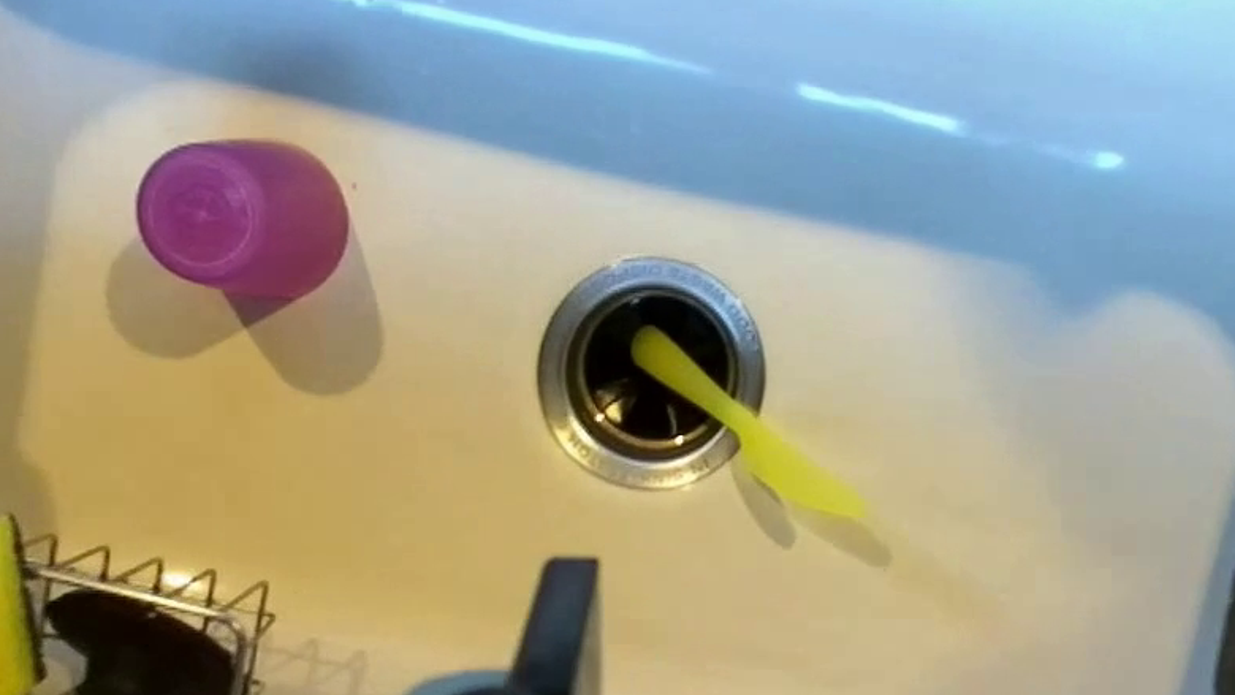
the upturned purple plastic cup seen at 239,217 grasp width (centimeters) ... 9.8
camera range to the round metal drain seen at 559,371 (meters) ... 0.579
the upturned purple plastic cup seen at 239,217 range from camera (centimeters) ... 47.7
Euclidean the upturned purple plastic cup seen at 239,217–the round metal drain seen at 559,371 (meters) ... 0.166
